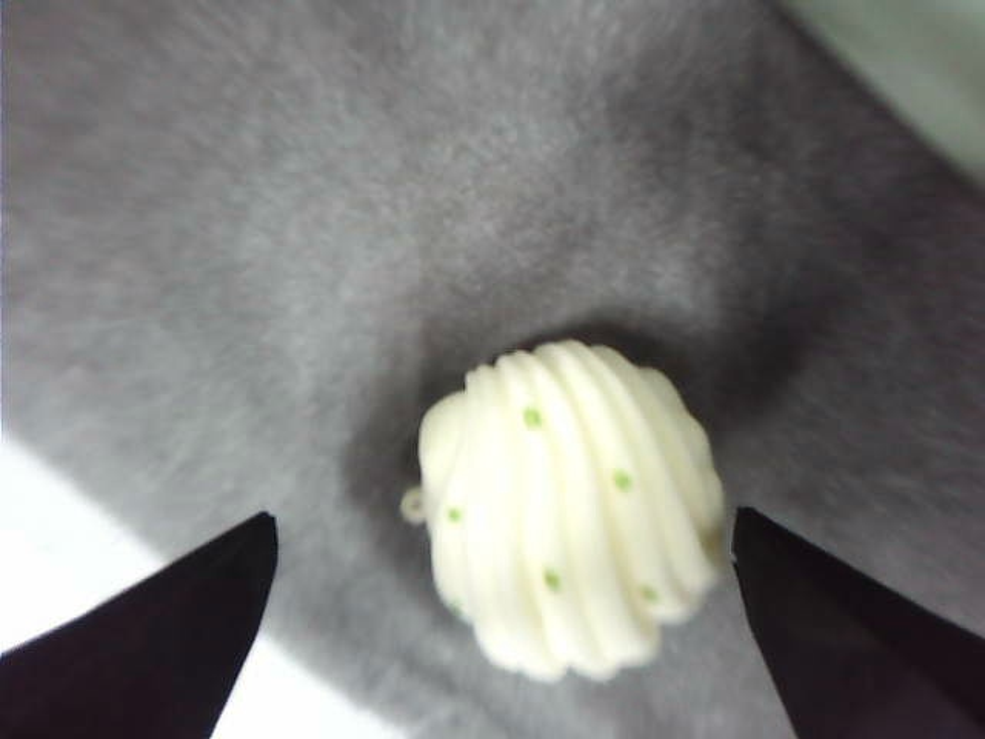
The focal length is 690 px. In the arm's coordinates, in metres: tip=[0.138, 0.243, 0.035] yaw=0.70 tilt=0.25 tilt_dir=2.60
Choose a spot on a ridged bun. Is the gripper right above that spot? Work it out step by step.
Ridged bun: at (570, 501)
Where the gripper would land: (510, 534)
Gap right in the picture ≈ 0.010 m
Gap up in the picture ≈ 0.012 m
Picture right, in the arm's axes = (cos(yaw), sin(yaw)) = (cos(0.70), sin(0.70)) = (0.765, 0.644)
Picture up, in the arm's axes = (-sin(yaw), cos(yaw)) = (-0.644, 0.765)
Move = gap right * picture right + gap up * picture up = 0.010 * (0.765, 0.644) + 0.012 * (-0.644, 0.765) = (0.000, 0.016) m
Target = tip + move = (0.138, 0.243) + (0.000, 0.016) = (0.138, 0.259) m
Length of the move = sqrt(0.000^2 + 0.016^2) = 0.016 m
Lined up (within 0.02 m)? 0.016 < 0.02, so yes
